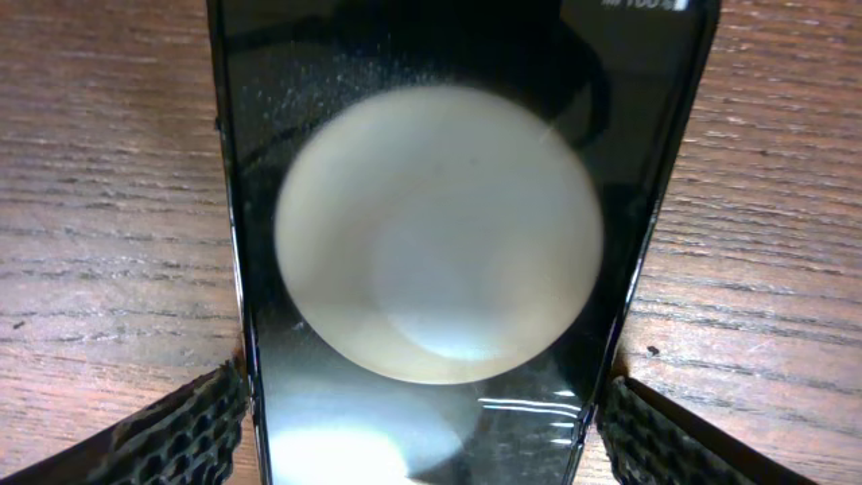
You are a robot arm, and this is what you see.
[INFO] the phone located at (594, 61) horizontal offset from tool tip (m; count right as positive): 0.026
[INFO] Up/down (gripper camera) from the gripper axis to the phone located at (594, 61): up
